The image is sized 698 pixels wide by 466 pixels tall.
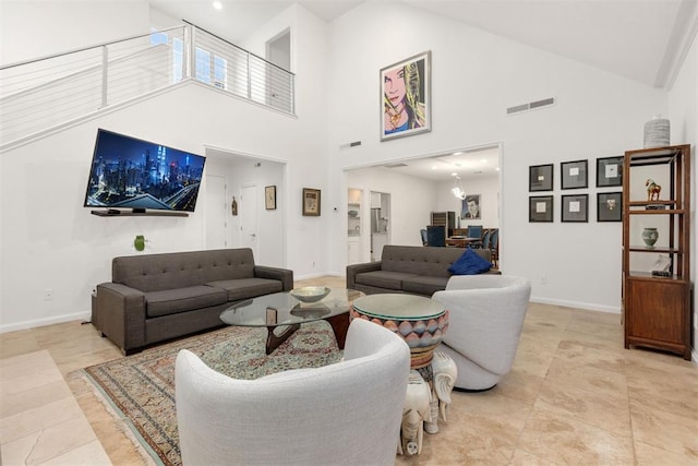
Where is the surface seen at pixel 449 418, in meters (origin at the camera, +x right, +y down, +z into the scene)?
(0.57, 1.04, 1.78)

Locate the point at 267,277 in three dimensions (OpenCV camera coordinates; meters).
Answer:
(-1.07, 0.59, 4.15)

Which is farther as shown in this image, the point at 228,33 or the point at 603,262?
the point at 228,33

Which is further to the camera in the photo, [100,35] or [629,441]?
[100,35]

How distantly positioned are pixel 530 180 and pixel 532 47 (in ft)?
6.13

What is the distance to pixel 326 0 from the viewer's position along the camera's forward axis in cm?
649

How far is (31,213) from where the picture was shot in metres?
3.50

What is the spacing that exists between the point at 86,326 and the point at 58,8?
205 inches

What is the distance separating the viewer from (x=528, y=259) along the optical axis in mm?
4609

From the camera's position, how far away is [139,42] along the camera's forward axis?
19.9 ft

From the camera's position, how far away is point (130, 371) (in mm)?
2365

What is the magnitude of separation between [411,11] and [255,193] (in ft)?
15.6

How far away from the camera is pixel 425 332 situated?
5.28 feet

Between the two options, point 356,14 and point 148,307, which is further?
point 356,14

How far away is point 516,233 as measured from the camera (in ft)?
15.4

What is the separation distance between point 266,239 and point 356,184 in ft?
8.69

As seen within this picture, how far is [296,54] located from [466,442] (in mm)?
7076

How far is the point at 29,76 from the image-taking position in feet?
15.6

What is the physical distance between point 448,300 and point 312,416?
146 centimetres

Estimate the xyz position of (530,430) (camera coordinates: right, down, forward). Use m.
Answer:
(0.96, 1.04, 1.67)

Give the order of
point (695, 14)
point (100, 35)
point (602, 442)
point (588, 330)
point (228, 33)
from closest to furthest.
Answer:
point (602, 442) → point (695, 14) → point (588, 330) → point (100, 35) → point (228, 33)

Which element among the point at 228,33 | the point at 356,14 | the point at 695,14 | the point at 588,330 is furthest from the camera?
the point at 228,33

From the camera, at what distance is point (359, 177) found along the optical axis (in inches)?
318
